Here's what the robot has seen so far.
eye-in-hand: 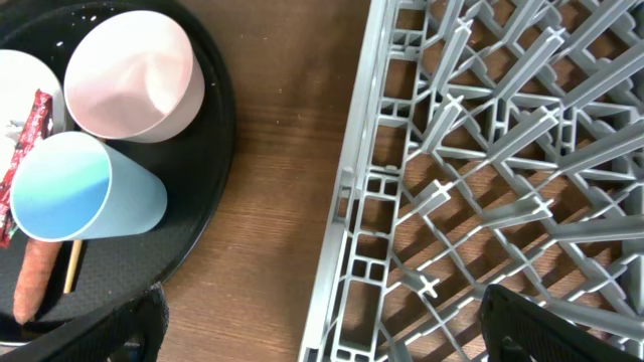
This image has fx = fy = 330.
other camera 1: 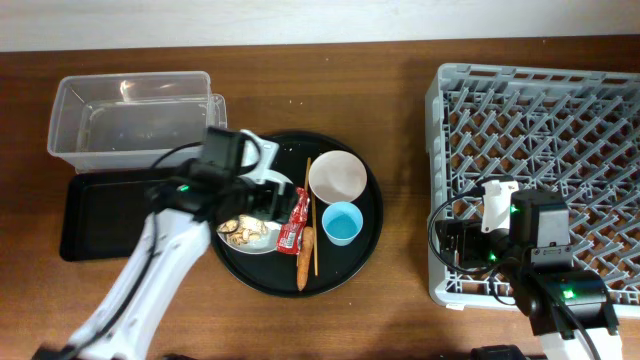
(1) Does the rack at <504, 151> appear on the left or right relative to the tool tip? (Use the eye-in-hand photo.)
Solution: I'm going with right.
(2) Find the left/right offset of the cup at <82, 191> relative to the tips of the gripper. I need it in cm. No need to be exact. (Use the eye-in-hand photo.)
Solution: 19 cm left or so.
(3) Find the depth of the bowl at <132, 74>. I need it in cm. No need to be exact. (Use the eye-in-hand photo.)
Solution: Somewhere near 32 cm.
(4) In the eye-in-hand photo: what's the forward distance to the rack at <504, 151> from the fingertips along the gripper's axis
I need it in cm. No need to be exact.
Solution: 15 cm ahead.
